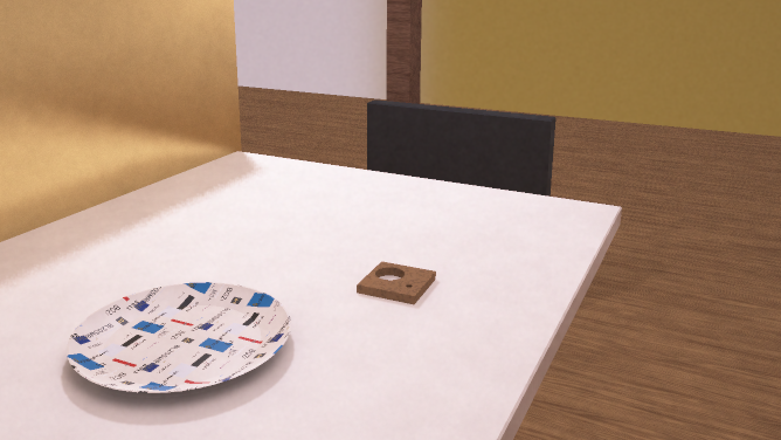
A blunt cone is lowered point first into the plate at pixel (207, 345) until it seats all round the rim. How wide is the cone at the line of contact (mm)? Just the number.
203
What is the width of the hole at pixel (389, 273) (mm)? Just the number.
34
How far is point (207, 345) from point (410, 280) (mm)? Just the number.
239
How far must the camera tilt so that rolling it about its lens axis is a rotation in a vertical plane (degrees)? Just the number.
21
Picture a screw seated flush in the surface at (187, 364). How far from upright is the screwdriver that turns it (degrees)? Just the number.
0
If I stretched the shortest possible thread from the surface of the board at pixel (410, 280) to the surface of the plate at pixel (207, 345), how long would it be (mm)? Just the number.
96
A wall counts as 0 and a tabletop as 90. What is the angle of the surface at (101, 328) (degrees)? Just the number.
67
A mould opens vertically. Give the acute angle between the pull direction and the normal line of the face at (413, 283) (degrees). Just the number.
1
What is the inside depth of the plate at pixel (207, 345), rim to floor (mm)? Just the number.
13
